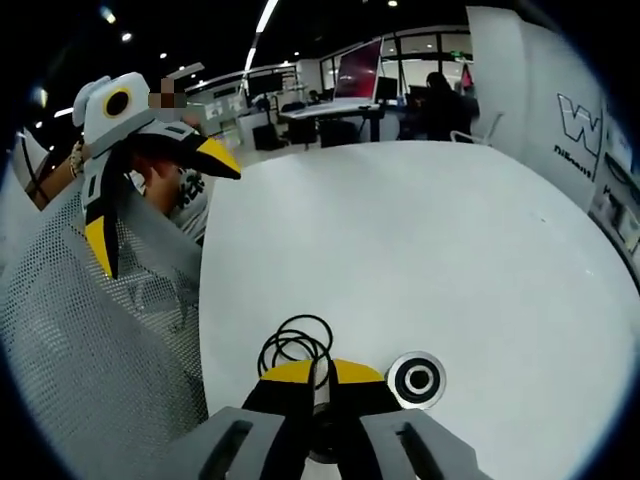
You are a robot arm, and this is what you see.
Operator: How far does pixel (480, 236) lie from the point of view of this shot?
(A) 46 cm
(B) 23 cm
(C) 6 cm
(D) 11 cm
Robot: B
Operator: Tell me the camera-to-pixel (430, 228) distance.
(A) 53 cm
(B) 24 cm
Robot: B
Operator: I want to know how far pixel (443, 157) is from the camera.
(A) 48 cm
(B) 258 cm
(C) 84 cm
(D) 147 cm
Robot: A
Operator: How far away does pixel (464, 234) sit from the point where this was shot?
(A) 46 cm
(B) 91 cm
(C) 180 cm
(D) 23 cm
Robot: D
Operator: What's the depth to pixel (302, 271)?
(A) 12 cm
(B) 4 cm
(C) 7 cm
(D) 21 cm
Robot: D
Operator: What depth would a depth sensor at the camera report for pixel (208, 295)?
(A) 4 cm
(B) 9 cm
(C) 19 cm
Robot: C
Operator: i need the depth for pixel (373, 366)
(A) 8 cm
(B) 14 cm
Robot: B
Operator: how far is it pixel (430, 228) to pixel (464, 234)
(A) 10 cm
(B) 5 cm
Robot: B
